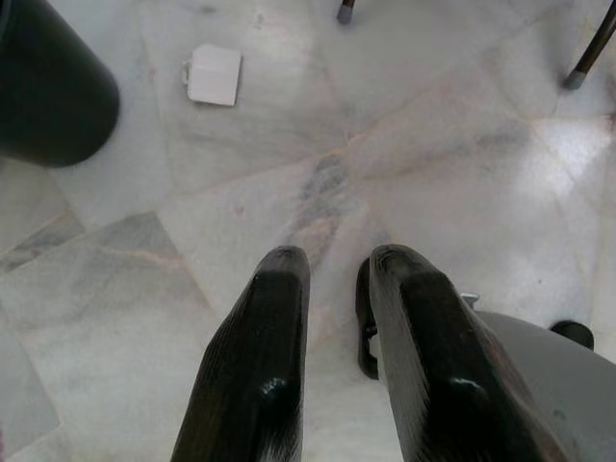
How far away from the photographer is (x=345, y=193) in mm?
669

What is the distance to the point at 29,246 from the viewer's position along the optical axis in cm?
70.1

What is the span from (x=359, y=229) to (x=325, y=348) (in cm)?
20.6

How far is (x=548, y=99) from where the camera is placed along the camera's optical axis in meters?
0.671

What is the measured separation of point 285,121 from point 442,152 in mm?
278

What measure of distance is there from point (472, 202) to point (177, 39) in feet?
1.989

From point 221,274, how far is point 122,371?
0.239 meters

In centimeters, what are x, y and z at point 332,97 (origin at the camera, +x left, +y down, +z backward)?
(-3.5, -23.7, -68.8)

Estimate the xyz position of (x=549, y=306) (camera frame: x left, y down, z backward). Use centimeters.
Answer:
(-38.7, 12.2, -63.6)

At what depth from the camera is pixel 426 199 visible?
663 millimetres

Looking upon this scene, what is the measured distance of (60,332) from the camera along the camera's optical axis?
2.236 feet

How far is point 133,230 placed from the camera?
2.257 feet

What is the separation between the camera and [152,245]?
2.238ft

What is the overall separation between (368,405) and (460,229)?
0.327 metres

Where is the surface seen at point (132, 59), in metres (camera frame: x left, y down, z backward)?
(0.336, -0.322, -0.719)

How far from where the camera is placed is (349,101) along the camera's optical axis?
68.6cm

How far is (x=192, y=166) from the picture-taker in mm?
691

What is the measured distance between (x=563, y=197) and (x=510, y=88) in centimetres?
21.0
